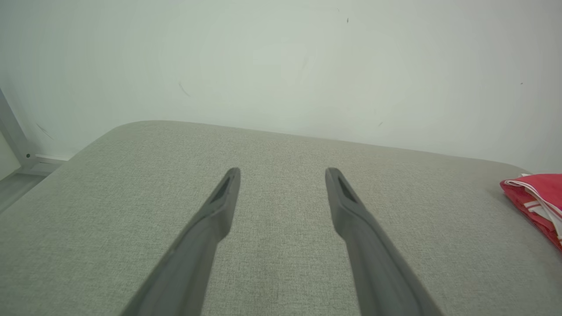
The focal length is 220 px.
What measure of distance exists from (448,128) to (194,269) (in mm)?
815

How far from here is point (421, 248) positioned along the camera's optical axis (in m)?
0.25

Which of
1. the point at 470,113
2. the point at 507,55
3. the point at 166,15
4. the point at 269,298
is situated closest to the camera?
the point at 269,298

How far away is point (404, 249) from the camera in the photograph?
24.2 centimetres

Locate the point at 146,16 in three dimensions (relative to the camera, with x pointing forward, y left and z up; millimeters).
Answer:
(480, 309, 315)

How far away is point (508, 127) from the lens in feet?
2.16

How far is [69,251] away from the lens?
0.19 metres

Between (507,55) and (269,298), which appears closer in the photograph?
(269,298)

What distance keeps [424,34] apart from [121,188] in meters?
0.70

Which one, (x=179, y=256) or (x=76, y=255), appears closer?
(x=179, y=256)

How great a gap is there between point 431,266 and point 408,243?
0.03 m

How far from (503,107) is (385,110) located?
14.94 inches

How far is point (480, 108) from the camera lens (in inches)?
24.45

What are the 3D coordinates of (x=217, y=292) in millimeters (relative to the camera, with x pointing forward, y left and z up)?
(183, 55, -123)

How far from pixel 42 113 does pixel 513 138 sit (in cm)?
148.9

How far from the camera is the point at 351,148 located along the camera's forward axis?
44.6cm

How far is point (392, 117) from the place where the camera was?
62.9cm

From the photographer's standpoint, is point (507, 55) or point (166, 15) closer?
point (166, 15)

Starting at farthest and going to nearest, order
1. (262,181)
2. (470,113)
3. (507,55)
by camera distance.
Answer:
(470,113) → (507,55) → (262,181)

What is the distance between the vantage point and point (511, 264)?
0.25m

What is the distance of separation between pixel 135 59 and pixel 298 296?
0.62 metres

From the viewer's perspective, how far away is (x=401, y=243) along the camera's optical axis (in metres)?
0.25

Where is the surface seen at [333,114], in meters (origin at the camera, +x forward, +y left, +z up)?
(0.618, -0.153, 0.108)
